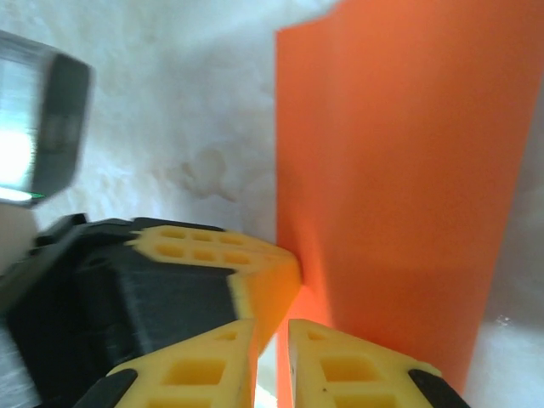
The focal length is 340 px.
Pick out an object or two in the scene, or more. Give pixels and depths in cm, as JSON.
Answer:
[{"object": "sheet", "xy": [399, 170], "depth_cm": 9.6}]

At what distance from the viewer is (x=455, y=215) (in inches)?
3.50

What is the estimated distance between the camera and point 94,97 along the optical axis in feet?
0.801

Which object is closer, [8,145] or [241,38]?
[8,145]

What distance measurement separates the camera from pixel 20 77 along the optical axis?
0.074 meters

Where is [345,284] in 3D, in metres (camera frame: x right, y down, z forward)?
(0.027, 0.028, 0.122)

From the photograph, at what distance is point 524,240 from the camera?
83mm

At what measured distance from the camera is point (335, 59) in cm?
10.3

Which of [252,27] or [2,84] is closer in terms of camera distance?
[2,84]

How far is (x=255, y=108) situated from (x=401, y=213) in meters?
0.072

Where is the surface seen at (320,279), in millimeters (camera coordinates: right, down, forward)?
(19, 28, 132)

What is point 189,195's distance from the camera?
0.610 feet

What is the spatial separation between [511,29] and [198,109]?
0.125 metres

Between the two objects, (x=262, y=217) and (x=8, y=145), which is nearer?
(x=8, y=145)

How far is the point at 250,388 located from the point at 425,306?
5.9cm

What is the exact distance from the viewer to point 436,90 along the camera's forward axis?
0.085 meters

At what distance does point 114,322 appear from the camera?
0.099 m

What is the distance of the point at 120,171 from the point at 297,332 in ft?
0.693
